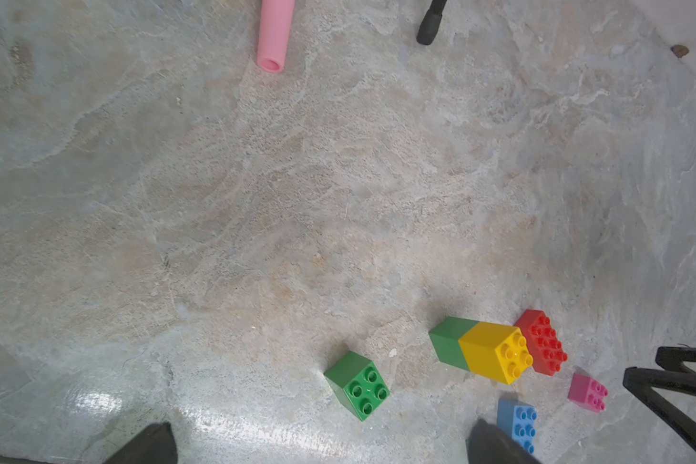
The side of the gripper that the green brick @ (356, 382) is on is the right.
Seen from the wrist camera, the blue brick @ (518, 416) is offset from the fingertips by two hundred millimetres to the right.
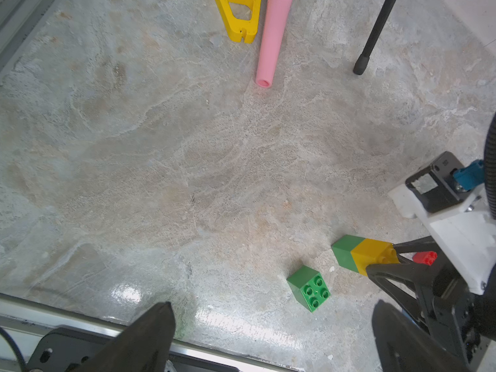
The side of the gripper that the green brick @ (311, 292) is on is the right.
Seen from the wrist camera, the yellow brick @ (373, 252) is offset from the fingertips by one hundred eighteen millimetres to the right.
